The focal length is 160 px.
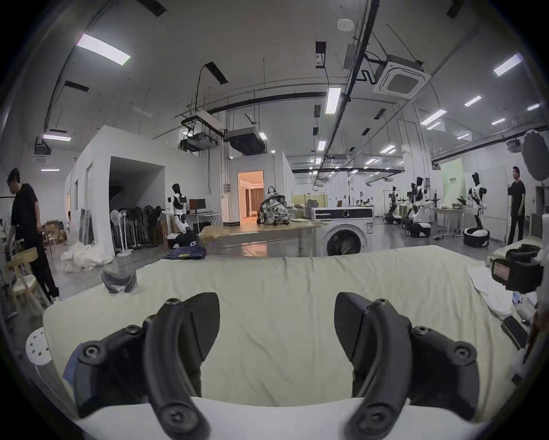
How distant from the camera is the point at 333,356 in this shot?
0.27m

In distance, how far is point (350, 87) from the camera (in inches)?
106.81

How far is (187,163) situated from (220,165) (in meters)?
1.33

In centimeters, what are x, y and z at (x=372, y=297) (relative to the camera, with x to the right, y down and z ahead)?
(34.3, 26.9, 46.4)

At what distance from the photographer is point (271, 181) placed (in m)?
6.50

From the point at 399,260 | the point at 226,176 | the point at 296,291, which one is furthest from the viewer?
the point at 226,176

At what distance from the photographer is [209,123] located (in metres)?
3.92

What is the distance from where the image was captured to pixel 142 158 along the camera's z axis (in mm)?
3418

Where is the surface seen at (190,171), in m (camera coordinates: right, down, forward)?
(-3.119, -1.822, 5.383)

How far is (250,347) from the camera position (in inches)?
12.17

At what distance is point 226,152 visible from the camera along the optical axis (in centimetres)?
634.4

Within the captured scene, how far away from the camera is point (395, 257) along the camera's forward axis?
30.32 inches

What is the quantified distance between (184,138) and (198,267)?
19.746 ft

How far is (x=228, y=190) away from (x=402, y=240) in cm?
638.6

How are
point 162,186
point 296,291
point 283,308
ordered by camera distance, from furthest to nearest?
1. point 162,186
2. point 296,291
3. point 283,308

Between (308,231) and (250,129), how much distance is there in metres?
4.77

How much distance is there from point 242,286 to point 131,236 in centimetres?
490.4

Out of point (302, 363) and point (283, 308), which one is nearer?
point (302, 363)

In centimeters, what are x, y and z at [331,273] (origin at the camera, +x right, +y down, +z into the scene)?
(26.6, 25.0, 70.6)

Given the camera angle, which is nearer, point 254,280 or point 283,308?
point 283,308

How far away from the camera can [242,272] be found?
777 mm

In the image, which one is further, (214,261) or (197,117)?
(197,117)

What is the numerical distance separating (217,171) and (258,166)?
1.67m
